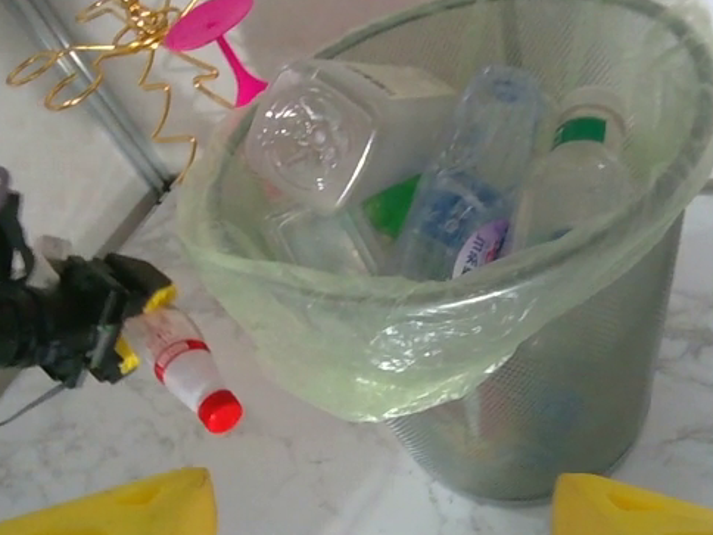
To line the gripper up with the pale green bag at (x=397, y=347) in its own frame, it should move 0.4 centimetres to the right and 4.6 centimetres down.
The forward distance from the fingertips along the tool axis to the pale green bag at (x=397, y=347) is 12.2 centimetres.
